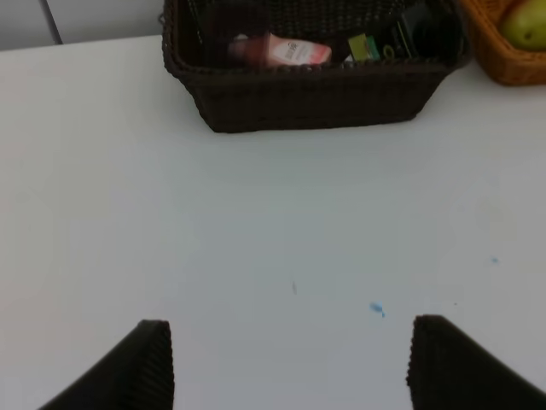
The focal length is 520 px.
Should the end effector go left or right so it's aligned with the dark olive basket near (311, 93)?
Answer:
right
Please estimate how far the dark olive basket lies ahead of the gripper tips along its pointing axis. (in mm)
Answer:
404
